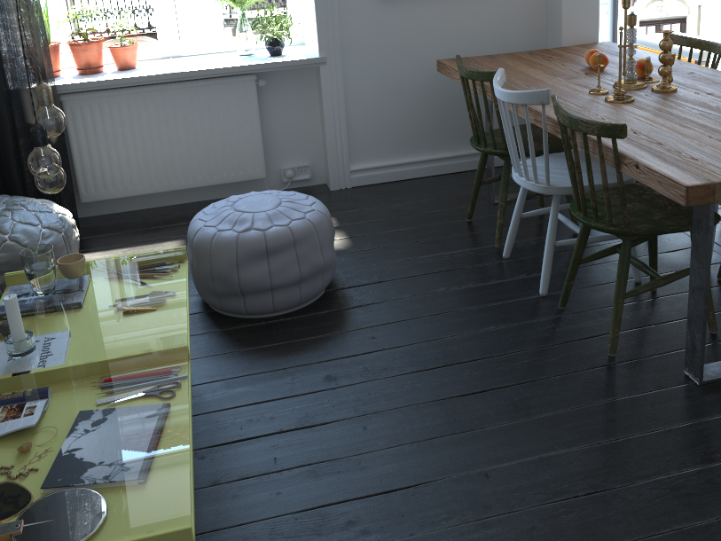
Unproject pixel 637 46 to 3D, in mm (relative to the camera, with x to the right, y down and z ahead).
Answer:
(2319, -1859, 6290)

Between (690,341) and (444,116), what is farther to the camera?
(444,116)

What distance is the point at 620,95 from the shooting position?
300cm

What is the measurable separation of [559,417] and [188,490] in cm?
834

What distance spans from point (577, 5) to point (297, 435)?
114 inches

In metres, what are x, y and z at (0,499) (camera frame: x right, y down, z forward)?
(-4.45, 2.79, 10.32)

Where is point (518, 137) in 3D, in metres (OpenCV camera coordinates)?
(0.61, -0.51, 2.96)

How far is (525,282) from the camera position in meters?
3.24

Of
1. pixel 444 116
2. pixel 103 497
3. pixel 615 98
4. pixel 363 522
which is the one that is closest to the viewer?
pixel 363 522

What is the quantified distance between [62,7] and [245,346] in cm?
245

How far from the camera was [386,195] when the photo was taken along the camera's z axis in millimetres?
4294

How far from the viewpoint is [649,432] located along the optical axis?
234 centimetres

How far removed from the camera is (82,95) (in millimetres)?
3968

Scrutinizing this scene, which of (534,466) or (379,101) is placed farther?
(379,101)

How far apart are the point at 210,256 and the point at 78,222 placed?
55.4 inches

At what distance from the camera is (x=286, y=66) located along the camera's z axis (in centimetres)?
409

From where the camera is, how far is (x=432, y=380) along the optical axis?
2658mm

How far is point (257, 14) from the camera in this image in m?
4.43

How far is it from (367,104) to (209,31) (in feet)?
3.39

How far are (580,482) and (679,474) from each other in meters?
0.27

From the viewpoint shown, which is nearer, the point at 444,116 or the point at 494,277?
the point at 494,277

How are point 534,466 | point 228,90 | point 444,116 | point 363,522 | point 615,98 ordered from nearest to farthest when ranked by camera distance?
point 363,522
point 534,466
point 615,98
point 228,90
point 444,116

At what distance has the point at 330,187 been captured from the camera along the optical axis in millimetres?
4425
